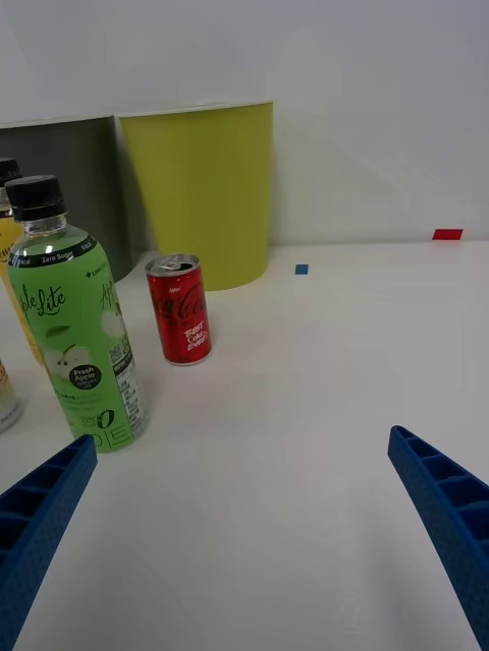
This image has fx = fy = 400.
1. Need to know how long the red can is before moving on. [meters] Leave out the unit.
0.110
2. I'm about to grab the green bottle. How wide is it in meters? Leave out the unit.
0.060
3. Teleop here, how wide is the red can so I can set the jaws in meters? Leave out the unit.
0.050
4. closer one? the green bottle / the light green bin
green bottle
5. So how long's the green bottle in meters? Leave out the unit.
0.205
